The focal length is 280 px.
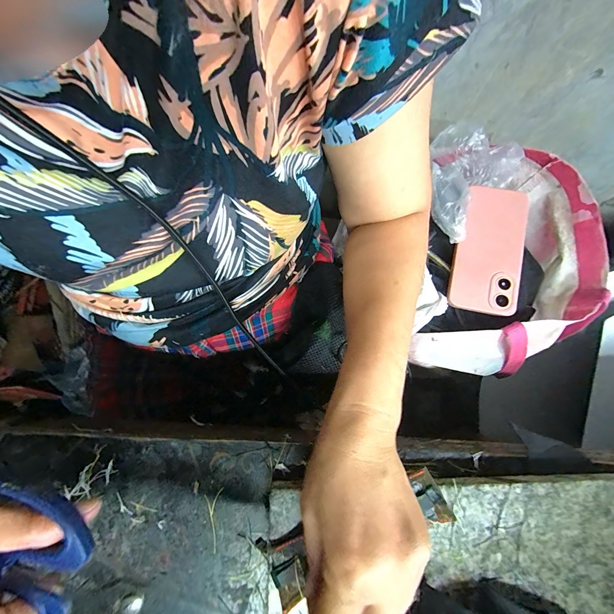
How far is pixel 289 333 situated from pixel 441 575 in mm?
285

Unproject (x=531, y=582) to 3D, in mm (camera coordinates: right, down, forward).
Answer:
(165, 202, 204)

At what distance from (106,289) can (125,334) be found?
0.086 metres

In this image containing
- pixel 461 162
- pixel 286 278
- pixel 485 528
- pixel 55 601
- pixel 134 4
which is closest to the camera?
pixel 134 4

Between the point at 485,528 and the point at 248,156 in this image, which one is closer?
the point at 248,156

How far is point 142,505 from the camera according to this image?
214mm

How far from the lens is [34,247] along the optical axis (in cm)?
19.1

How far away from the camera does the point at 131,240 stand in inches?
8.49

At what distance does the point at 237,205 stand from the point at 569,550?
1.197 feet

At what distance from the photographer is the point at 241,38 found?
5.10 inches

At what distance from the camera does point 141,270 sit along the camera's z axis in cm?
24.1

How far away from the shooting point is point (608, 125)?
0.452 m

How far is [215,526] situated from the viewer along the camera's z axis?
0.216 meters

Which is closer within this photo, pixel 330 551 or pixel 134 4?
pixel 134 4

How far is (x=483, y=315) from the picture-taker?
343mm

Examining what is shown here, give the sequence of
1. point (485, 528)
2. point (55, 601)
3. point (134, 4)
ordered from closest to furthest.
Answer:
1. point (134, 4)
2. point (55, 601)
3. point (485, 528)

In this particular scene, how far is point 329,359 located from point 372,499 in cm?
19.2

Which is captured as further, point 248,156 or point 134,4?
point 248,156

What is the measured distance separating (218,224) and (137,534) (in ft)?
0.801

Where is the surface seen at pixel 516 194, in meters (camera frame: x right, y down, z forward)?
(0.271, -0.146, 0.358)

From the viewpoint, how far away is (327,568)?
14.9cm

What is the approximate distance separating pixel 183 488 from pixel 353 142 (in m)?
0.292

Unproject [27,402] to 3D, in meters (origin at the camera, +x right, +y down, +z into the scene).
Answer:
(-0.736, 0.251, 0.729)
